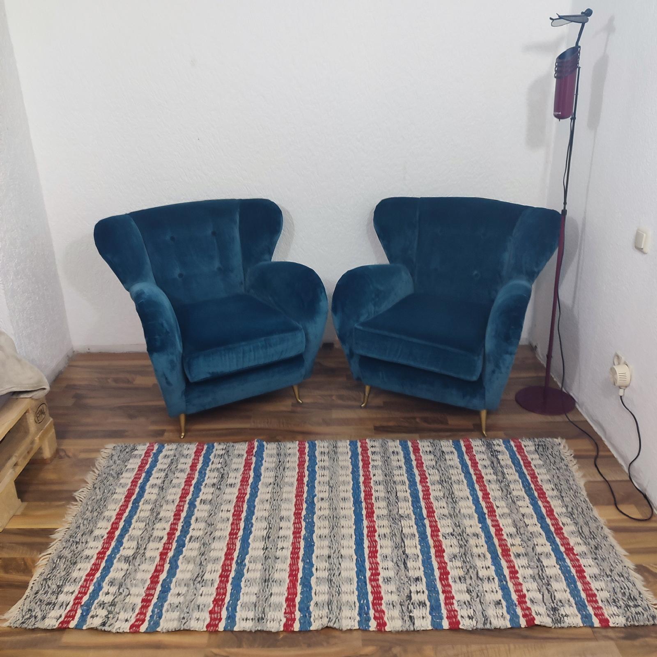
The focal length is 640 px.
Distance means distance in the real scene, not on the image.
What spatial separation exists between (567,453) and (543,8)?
6.62 feet

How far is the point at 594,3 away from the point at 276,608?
2.64m

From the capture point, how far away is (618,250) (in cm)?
249

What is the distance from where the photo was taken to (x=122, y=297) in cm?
344

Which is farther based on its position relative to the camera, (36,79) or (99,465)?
(36,79)

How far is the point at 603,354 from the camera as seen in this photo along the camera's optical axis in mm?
2627

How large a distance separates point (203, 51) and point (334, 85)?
0.63 meters

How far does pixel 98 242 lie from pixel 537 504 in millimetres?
2070

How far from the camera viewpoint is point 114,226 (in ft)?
9.27

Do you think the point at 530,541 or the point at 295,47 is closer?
the point at 530,541

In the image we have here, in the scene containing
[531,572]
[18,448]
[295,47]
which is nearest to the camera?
[531,572]

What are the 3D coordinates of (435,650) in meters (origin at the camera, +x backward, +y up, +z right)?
(-1.72, -0.86, 0.29)

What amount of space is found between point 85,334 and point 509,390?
7.42 feet

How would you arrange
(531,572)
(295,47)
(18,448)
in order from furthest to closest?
(295,47), (18,448), (531,572)

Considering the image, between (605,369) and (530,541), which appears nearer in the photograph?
(530,541)

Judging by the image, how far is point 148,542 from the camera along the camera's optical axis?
2107mm

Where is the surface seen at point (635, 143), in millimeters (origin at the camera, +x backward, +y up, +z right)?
(-2355, 678, 1126)

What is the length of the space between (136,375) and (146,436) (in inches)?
24.3

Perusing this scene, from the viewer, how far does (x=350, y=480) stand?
2.39 metres

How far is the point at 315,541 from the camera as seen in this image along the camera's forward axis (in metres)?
2.09

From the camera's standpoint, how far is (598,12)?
104 inches

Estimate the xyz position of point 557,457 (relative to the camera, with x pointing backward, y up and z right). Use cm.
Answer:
(-249, -50, 89)

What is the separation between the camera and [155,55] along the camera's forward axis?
9.91 ft
